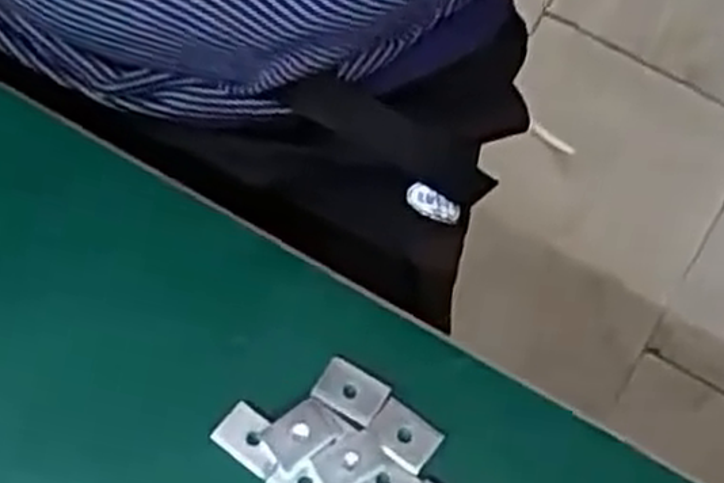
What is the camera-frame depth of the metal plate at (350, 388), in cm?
43.0
